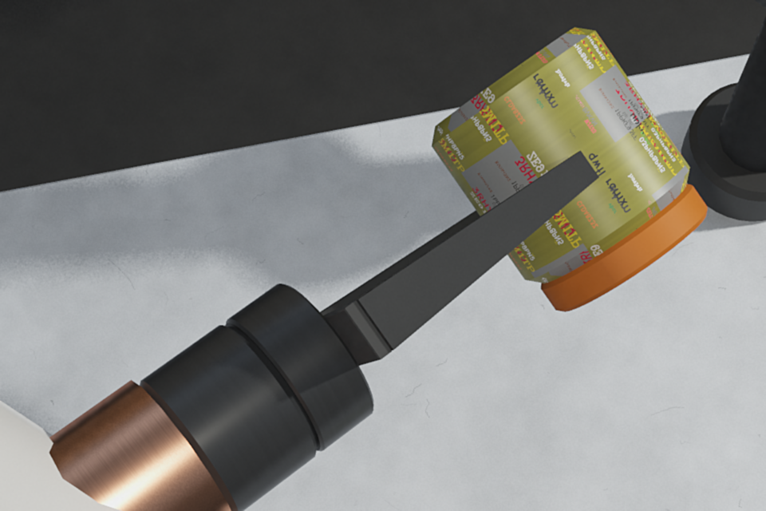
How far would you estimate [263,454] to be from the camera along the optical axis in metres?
0.55

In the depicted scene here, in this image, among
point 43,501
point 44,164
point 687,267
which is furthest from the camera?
point 44,164

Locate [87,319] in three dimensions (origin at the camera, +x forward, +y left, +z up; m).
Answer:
(0.853, 0.169, -0.037)

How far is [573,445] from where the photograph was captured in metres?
0.82

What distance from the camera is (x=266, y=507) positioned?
80.9 cm

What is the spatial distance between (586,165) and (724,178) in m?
0.29

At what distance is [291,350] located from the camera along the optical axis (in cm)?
55.5

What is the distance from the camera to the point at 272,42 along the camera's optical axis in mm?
1828

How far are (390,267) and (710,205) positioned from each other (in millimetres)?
297

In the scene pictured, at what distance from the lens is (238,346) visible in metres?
0.56

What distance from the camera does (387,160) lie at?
35.14 inches

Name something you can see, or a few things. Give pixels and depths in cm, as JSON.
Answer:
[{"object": "jar", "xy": [549, 131], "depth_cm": 58.5}]

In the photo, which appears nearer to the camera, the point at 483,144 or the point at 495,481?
the point at 483,144

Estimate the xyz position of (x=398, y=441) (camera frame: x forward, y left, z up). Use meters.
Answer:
(0.824, -0.009, -0.103)

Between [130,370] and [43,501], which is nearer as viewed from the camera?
[43,501]

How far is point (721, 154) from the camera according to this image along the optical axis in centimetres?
85.3

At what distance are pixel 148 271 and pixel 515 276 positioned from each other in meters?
0.21

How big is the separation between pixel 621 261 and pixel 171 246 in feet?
1.16
